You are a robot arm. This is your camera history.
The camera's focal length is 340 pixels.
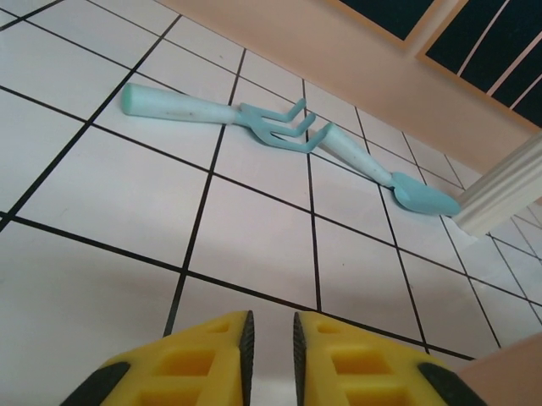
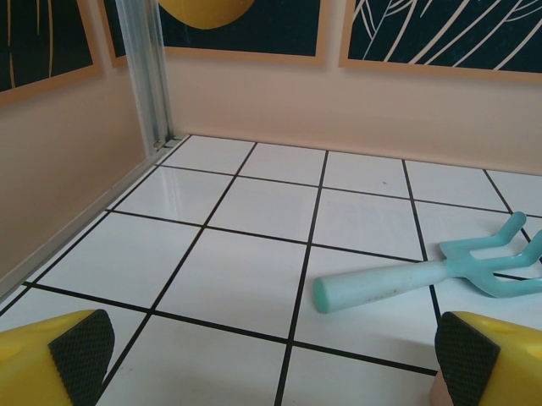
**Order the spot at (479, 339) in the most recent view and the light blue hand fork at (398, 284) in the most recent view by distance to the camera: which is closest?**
the spot at (479, 339) in the most recent view

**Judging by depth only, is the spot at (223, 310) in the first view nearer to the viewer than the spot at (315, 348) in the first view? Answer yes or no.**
no

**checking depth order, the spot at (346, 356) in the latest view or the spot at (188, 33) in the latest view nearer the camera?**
the spot at (346, 356) in the latest view

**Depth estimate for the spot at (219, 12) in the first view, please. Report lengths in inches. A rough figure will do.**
20 inches

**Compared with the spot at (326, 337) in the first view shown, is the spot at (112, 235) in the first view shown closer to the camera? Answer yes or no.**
no

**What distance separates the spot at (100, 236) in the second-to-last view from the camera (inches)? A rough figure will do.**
8 inches

